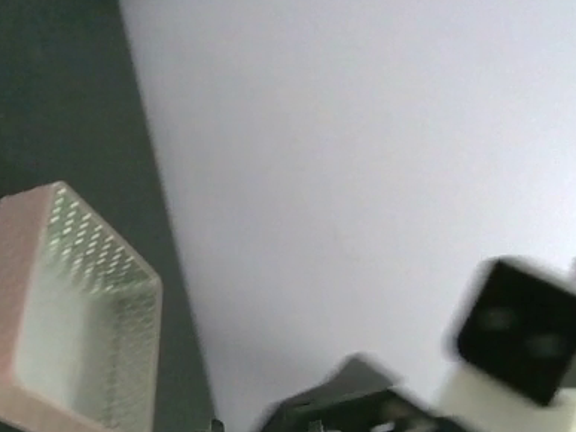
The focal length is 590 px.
> Which of these two is further from the camera: point [9, 109], point [401, 356]?
Point [401, 356].
> Depth to point [46, 175], please. Give it in meters. A rough figure will do.
0.53 metres.
> Which is at less depth: point [130, 377] or point [20, 246]?
Point [20, 246].
> What's the camera's distance to point [109, 39], in meters? A rough figure will do.
0.74 metres.
